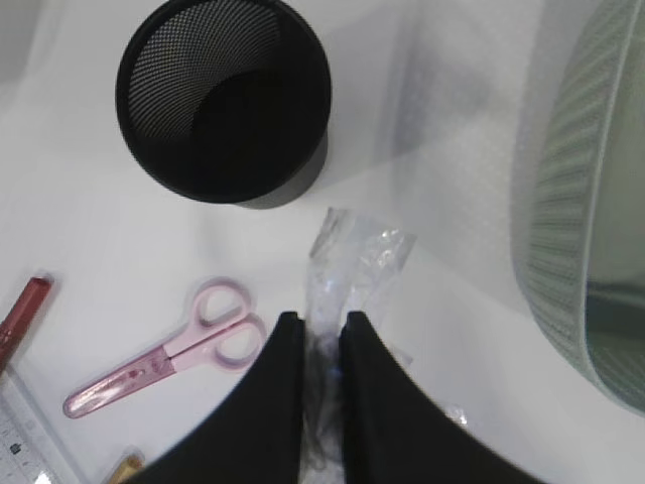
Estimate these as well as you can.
Do you think the spot at pixel (x=424, y=402) or the spot at pixel (x=16, y=252) is closer to the camera?
Answer: The spot at pixel (x=424, y=402) is the nearer one.
I want to know how far the spot at pixel (x=367, y=39) is from the camera.
Answer: I'd say 288 mm.
distance camera the spot at pixel (x=630, y=19)
Answer: Roughly 197 mm.
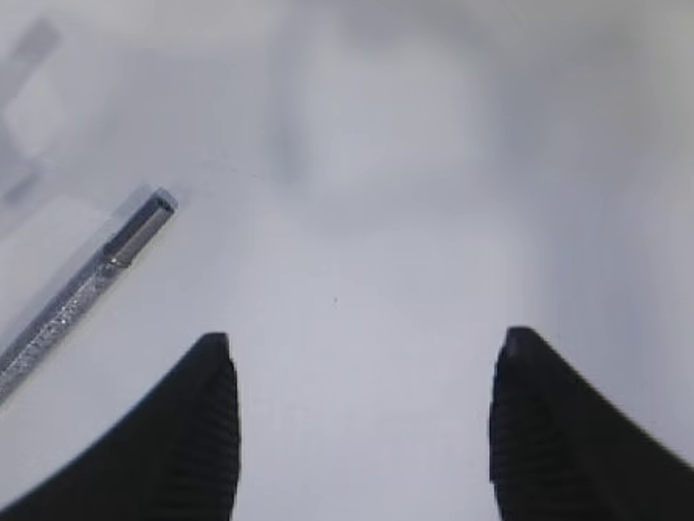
I want to know how far the silver glue stick at (x=72, y=303) is from the camera.
Answer: I'd say 340 mm.
distance camera the spot at pixel (x=61, y=278)
Answer: Roughly 352 mm.
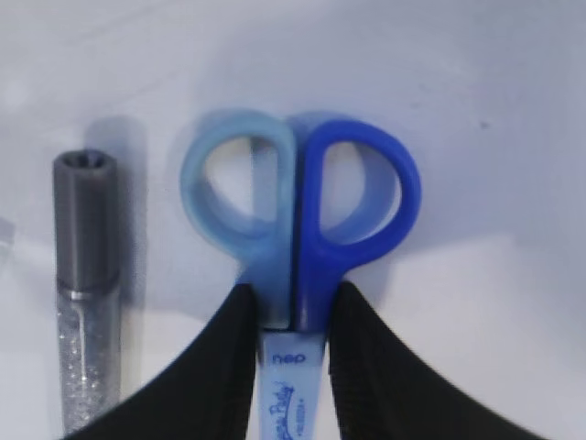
I want to know how far the blue-handled scissors at (x=303, y=220) is from the camera.
Answer: I'd say 102 mm.
distance camera the spot at pixel (x=375, y=412)
Answer: Roughly 68 mm.
